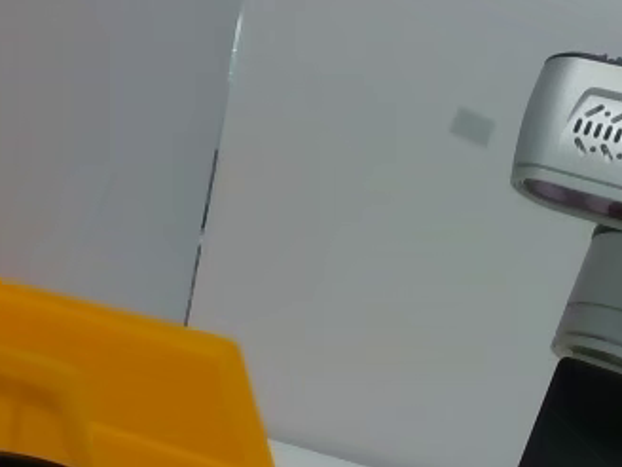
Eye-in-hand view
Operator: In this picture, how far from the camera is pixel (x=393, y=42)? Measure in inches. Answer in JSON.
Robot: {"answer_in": 34.1}
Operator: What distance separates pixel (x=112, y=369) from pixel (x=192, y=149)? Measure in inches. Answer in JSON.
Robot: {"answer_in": 12.4}
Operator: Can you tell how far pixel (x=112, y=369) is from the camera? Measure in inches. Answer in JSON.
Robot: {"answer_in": 23.4}
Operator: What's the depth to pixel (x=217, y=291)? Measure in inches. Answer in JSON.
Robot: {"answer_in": 36.1}
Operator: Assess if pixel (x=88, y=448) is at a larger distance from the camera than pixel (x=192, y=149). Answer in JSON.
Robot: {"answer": false}
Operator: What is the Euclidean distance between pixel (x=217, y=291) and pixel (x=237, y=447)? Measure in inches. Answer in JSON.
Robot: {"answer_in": 14.0}
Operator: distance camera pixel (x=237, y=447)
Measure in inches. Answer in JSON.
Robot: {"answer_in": 22.4}
